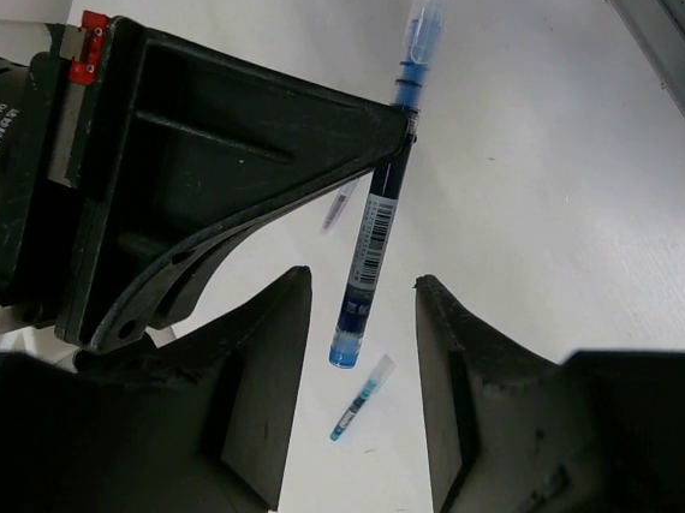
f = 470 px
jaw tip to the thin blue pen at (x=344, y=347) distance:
0.022 m
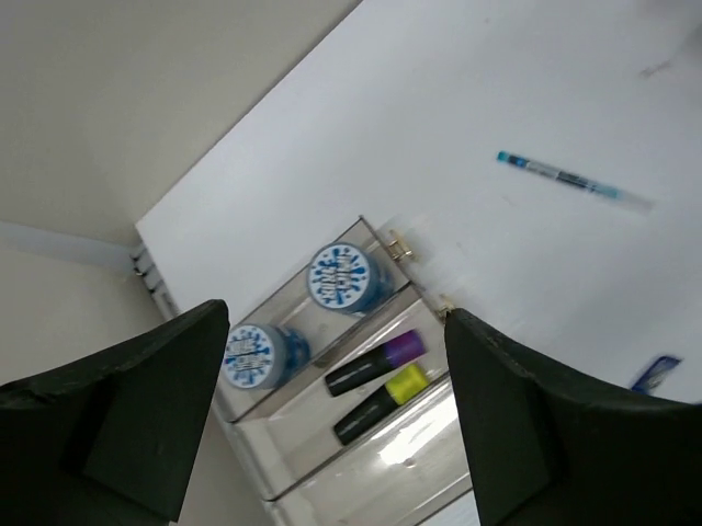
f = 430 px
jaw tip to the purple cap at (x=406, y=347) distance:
0.271 m
